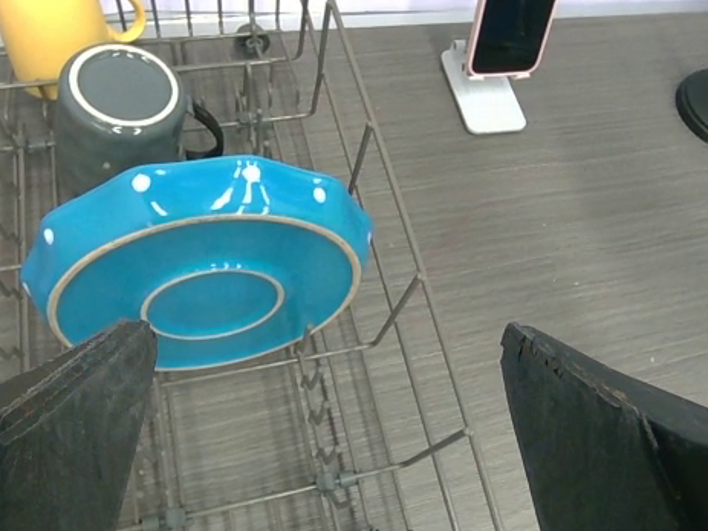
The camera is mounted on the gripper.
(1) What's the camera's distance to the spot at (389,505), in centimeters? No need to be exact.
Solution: 44
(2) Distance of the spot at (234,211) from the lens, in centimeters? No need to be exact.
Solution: 27
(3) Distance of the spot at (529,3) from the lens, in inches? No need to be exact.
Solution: 21
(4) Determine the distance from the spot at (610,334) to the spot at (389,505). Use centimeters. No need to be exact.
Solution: 25
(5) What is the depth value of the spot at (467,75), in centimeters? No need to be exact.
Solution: 59
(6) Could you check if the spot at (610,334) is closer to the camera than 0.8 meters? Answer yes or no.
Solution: yes
